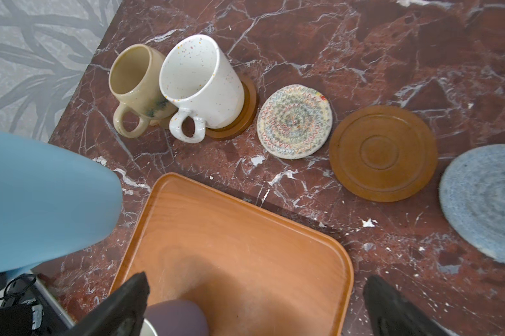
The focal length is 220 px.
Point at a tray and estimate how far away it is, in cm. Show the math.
Pixel: (236, 232)
Opposite edges: (131, 237), (343, 323)
Size in pixels = √((343 - 131)² + (323 - 237)²) = 229 px
True size ≈ 31.3 cm
Distance from the camera = focal length × true size / size in pixels = 220 × 31.3 / 229 = 30.1 cm
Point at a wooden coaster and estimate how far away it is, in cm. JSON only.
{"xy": [383, 154], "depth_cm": 25.4}
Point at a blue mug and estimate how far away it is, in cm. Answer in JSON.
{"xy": [27, 199], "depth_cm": 12.5}
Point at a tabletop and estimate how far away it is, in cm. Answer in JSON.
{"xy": [387, 15], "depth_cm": 30.6}
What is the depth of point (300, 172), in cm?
29.1
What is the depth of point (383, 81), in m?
0.283
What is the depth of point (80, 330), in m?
0.064
